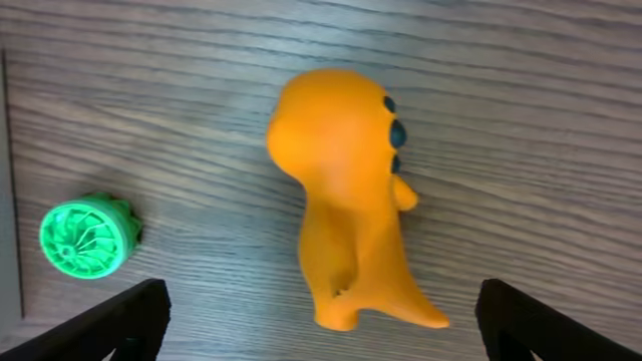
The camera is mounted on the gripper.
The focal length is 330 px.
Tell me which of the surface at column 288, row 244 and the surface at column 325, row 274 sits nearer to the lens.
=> the surface at column 325, row 274
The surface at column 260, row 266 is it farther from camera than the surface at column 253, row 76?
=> yes
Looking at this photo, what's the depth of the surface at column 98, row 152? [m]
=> 0.207 meters
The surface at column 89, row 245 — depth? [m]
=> 0.197 meters
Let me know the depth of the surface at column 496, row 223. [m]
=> 0.224 meters
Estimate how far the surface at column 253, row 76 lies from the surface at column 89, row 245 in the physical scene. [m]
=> 0.143 meters
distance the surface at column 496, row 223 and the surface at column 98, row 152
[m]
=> 0.268 meters
